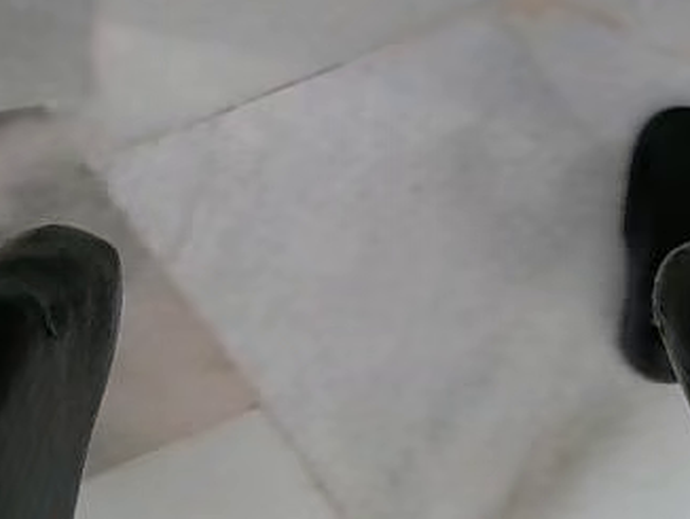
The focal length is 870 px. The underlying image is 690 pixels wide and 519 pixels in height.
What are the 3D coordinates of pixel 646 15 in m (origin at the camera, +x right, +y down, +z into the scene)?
(0.215, -0.173, 0.601)

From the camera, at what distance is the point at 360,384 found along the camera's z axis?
2.188 feet

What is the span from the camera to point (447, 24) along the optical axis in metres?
0.62

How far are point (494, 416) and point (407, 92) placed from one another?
0.25 m

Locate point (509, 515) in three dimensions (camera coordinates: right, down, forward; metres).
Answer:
(0.125, 0.195, 0.663)

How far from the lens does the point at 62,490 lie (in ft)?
0.28

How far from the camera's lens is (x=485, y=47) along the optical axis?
61.9 cm

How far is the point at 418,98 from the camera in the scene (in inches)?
24.87

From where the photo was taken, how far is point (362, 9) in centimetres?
62.8

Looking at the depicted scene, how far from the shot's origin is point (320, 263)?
0.66 metres

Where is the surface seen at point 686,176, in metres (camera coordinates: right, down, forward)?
(0.236, -0.057, 0.590)

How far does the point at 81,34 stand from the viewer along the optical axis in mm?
664

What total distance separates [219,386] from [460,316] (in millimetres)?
198

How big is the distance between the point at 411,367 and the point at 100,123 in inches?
12.19

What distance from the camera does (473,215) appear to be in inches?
25.13

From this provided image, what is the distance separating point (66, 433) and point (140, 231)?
61.0 centimetres

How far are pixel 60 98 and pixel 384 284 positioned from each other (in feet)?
0.97

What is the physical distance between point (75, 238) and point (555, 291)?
0.57 m
